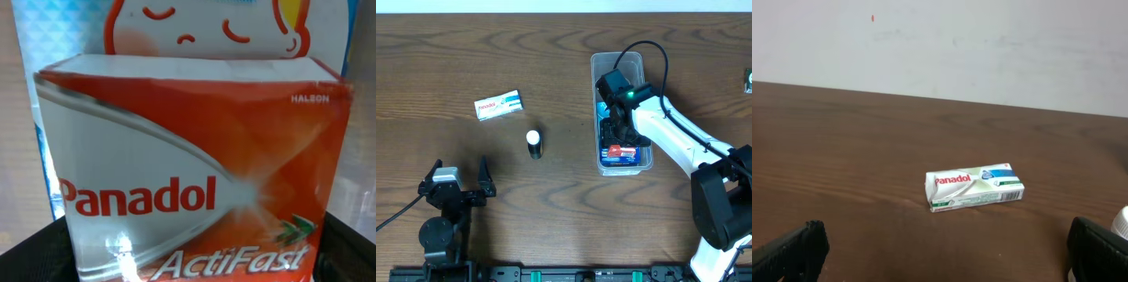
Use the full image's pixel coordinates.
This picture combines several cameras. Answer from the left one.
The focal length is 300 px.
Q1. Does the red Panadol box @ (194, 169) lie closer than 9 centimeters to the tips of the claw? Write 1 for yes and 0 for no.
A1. 1

